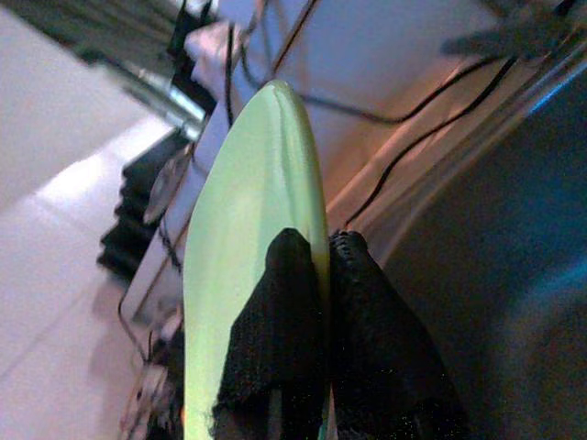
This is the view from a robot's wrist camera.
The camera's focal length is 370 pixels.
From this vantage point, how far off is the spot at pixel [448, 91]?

About 35.7 centimeters

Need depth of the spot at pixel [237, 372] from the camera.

About 6.1 centimeters

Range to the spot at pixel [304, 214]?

About 9.1 centimeters

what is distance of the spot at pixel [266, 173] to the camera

About 16.8 centimeters

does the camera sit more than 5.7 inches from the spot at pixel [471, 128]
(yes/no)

Yes

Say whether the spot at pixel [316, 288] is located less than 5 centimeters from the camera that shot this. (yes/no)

No

